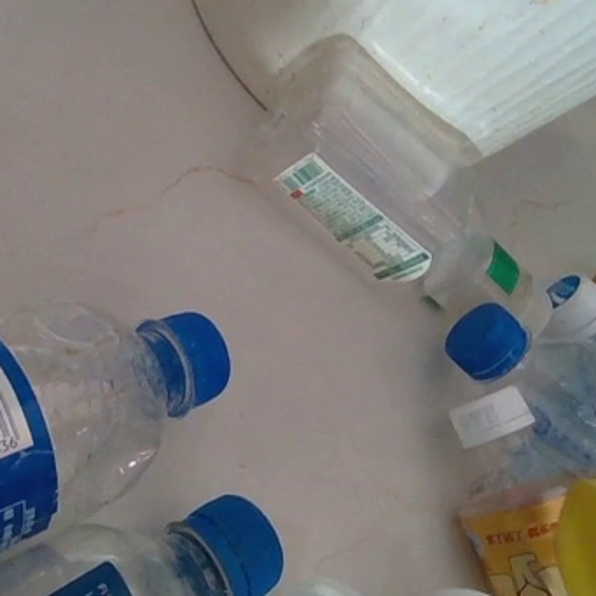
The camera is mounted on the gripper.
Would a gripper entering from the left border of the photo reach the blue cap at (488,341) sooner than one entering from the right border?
No
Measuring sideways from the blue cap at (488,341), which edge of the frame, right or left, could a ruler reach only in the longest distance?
Left
